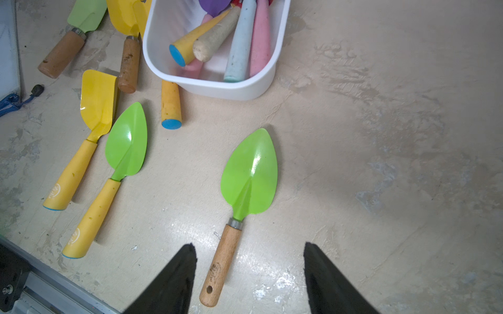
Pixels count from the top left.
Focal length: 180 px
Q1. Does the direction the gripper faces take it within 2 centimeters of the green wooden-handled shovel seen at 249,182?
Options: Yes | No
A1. No

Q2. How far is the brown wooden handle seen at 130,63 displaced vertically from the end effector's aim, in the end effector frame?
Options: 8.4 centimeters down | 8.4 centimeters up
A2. 8.4 centimeters up

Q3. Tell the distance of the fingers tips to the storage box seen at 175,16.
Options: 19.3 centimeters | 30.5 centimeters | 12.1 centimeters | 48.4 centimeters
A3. 30.5 centimeters

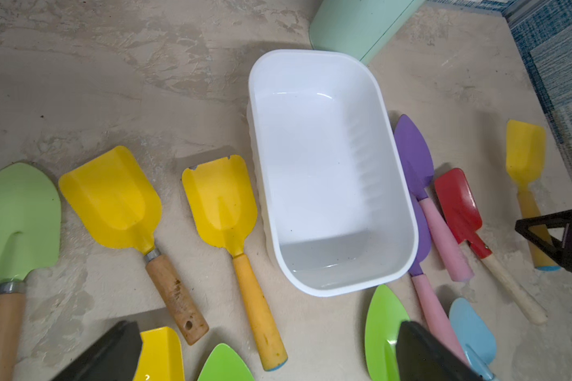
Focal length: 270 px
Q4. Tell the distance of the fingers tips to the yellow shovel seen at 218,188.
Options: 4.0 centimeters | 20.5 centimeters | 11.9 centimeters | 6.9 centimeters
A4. 20.5 centimeters

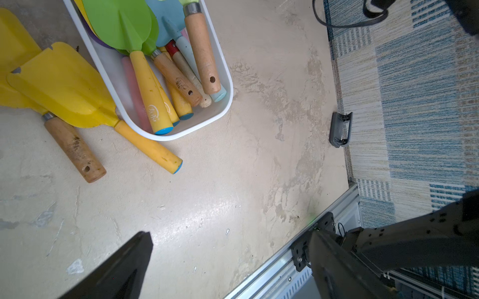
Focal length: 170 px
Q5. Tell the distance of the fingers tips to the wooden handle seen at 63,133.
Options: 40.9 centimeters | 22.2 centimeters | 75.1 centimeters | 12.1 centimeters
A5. 22.2 centimeters

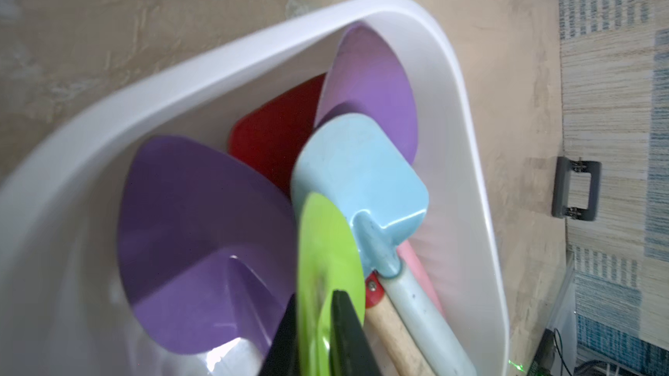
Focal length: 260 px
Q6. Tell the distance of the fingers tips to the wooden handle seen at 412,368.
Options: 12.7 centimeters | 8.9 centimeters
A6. 8.9 centimeters

